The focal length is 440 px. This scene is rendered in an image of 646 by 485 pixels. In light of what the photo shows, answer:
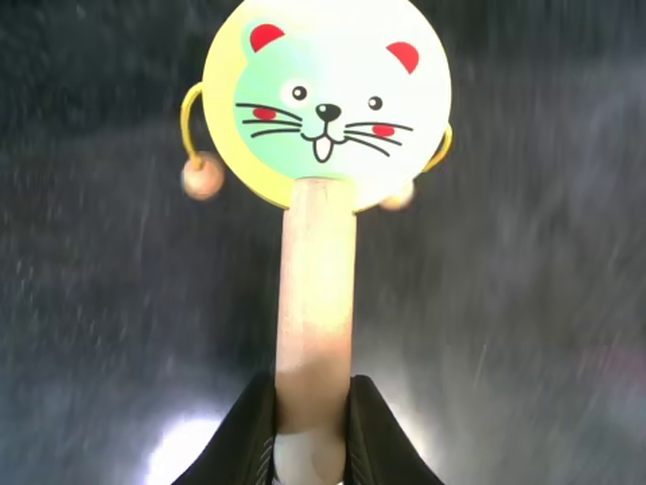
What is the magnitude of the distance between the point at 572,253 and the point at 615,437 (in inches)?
3.40

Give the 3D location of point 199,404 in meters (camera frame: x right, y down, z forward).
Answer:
(-0.051, 0.067, 0.179)

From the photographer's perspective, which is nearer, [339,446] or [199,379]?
[339,446]

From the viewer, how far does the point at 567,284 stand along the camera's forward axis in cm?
20.9

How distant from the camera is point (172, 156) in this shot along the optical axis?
187mm

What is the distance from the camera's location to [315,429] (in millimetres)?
84

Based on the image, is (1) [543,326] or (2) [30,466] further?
(1) [543,326]

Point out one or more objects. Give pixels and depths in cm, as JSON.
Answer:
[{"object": "cat-face rattle drum", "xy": [327, 100], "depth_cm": 9.2}]

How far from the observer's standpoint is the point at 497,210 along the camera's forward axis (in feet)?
0.675

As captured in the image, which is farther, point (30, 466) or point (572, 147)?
point (572, 147)

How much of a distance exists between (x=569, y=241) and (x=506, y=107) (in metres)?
0.070

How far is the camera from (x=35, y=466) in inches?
6.62

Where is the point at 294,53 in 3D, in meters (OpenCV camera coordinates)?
(-0.006, -0.038, 0.090)

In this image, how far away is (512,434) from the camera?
198mm

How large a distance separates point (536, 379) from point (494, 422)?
0.091ft

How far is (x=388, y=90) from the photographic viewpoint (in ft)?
0.305

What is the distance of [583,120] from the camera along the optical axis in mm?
212

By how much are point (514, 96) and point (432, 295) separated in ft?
0.330
